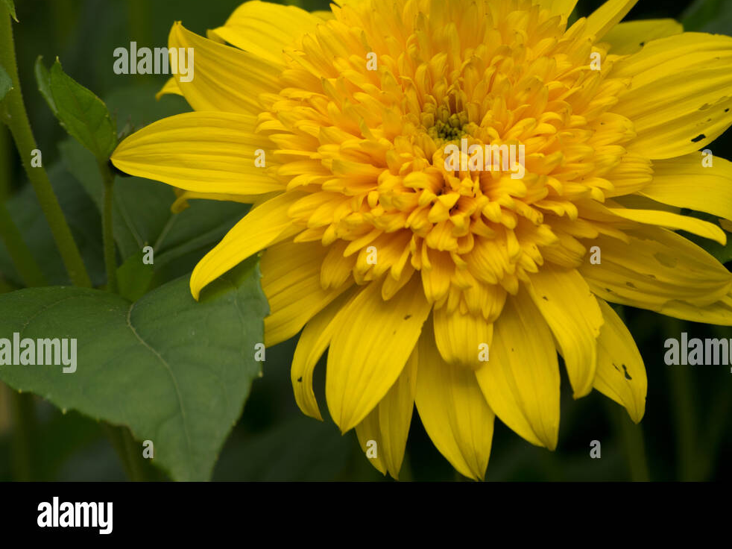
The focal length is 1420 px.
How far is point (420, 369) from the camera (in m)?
0.181
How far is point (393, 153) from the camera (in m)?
0.180
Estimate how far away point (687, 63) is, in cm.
18.8
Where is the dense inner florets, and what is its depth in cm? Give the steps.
Position in the image: (437, 101)
Edges: (262, 113), (646, 168)
Apparent span = √((646 - 262)² + (168 - 113)²) = 388 px
Actual span ≈ 5.0 cm
Distance from the camera = focal length · actual span / apparent span = 1420 · 5.0 / 388 = 18.3 cm
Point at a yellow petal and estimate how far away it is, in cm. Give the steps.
Position in the image: (199, 154)
Edges: (117, 147), (282, 183)
Apparent span = √((282 - 117)² + (183 - 147)²) = 169 px
Actual span ≈ 2.2 cm
Distance from the camera = focal length · actual span / apparent span = 1420 · 2.2 / 169 = 18.5 cm
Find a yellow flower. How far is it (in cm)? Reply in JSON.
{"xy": [467, 229], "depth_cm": 17.8}
